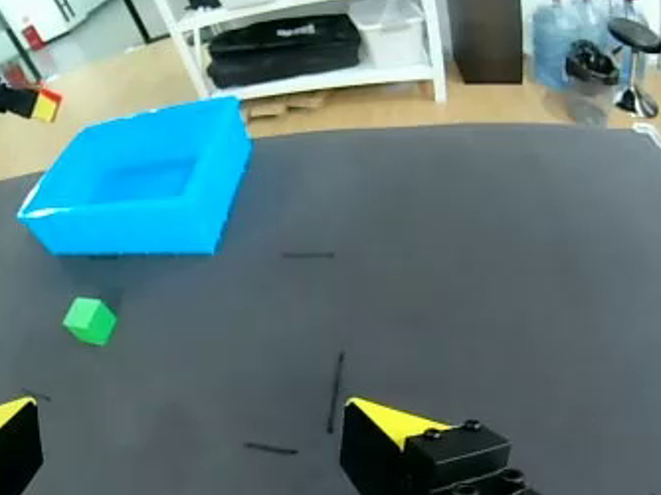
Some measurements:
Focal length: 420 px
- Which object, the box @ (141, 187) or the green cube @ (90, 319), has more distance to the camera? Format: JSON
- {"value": "box"}
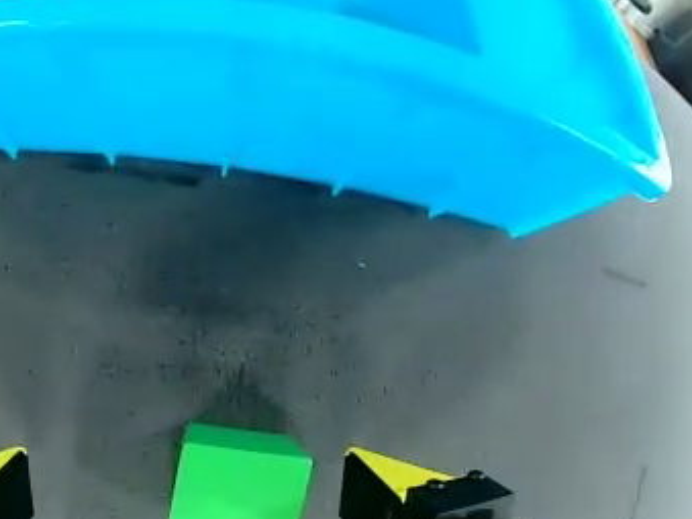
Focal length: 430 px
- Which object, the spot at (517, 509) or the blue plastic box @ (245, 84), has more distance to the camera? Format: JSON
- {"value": "spot at (517, 509)"}
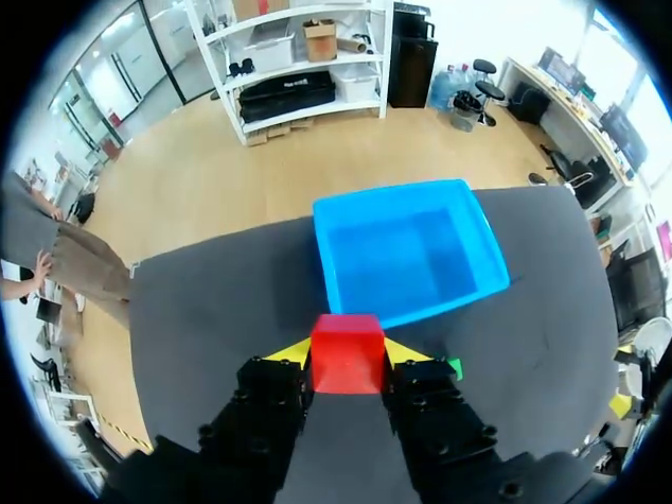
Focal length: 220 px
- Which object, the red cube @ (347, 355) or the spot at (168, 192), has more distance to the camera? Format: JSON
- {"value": "spot at (168, 192)"}
